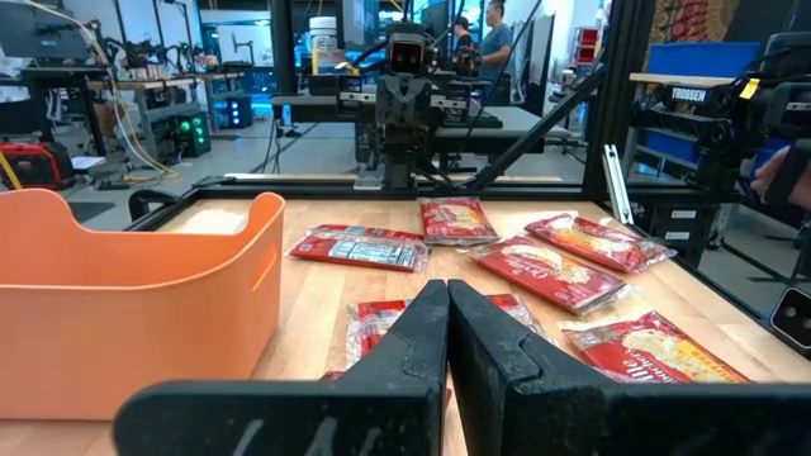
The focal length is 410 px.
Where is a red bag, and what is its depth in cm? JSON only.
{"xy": [573, 285], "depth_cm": 44.4}
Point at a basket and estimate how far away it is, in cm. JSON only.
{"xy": [140, 309], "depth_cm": 22.3}
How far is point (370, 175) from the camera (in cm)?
82.2
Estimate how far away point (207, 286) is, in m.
0.239
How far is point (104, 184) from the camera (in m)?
3.512
